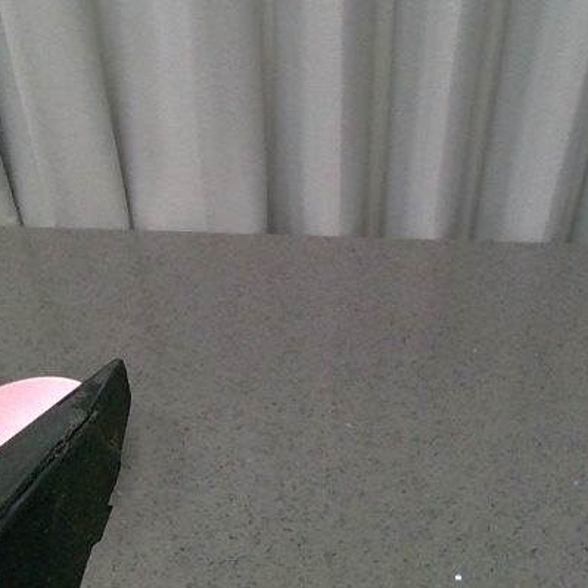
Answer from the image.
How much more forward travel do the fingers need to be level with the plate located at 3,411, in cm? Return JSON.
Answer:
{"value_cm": 24.0}
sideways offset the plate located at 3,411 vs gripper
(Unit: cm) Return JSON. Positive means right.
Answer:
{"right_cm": -24.0}
